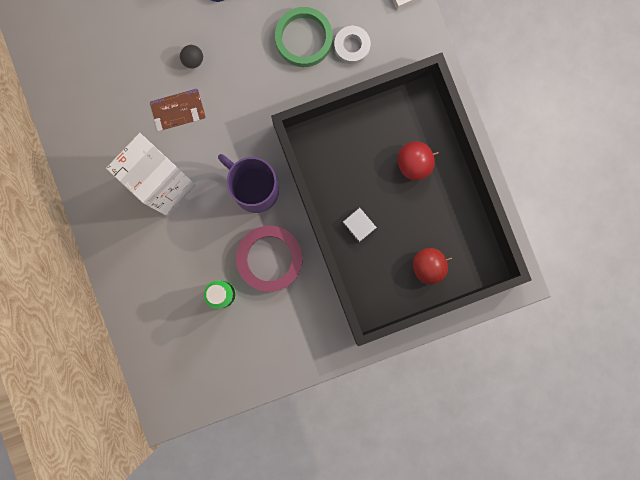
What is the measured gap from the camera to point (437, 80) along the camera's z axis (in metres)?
1.43

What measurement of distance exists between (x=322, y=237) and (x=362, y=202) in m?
0.12

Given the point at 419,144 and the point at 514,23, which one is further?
the point at 514,23

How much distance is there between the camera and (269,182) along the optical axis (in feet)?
4.74

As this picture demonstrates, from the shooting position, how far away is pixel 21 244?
3.759 ft

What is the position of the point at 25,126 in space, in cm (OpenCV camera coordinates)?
(-48.3, -18.6, 138.8)

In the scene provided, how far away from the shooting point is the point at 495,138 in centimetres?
220.9

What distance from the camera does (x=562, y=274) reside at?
2.19m

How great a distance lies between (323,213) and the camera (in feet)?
4.73

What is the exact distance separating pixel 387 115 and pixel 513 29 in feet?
3.06

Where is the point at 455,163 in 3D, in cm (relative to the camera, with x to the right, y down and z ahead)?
(23.2, -13.1, 145.0)

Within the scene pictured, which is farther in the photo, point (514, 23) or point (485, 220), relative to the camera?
point (514, 23)

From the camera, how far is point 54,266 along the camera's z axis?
4.135 ft

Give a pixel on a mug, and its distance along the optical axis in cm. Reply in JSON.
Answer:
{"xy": [251, 183], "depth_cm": 144.4}

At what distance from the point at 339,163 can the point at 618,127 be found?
1.08m

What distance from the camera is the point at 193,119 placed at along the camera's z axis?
4.768 feet

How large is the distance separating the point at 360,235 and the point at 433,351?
83.8 cm
